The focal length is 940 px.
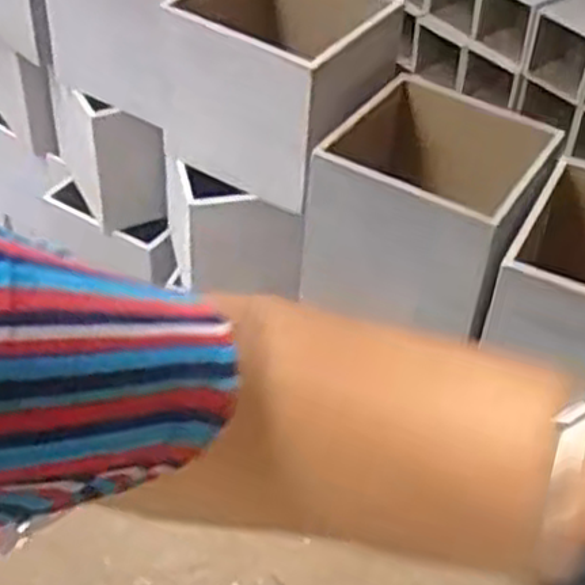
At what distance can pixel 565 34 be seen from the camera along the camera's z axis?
4.680 ft

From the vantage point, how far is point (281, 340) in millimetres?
320

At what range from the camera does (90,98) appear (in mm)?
686

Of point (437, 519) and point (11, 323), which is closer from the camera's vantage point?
point (11, 323)

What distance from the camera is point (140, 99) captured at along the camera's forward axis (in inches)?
25.73

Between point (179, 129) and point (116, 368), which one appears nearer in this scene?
point (116, 368)

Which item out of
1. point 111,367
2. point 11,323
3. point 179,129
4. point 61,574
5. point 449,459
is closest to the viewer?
point 11,323

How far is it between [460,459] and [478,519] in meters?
0.02

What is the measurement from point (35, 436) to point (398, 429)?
0.11 metres

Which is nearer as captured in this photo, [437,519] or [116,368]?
[116,368]

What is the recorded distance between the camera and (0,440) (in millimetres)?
239

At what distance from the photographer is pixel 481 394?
0.28m

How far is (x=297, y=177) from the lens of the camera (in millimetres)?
584

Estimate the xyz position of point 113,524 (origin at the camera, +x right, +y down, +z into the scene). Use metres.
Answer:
(-0.107, 0.140, 0.569)

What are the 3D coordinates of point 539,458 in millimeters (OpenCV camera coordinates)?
(73, 49, 276)

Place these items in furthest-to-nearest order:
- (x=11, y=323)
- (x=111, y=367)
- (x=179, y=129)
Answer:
(x=179, y=129)
(x=111, y=367)
(x=11, y=323)

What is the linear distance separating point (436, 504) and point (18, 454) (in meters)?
0.13

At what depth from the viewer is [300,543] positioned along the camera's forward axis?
568 mm

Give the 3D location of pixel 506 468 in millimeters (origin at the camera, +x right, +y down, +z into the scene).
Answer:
(65, 53, 280)

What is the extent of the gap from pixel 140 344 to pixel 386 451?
8.5cm

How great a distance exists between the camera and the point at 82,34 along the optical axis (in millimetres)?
652

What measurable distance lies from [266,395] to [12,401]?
0.10 meters
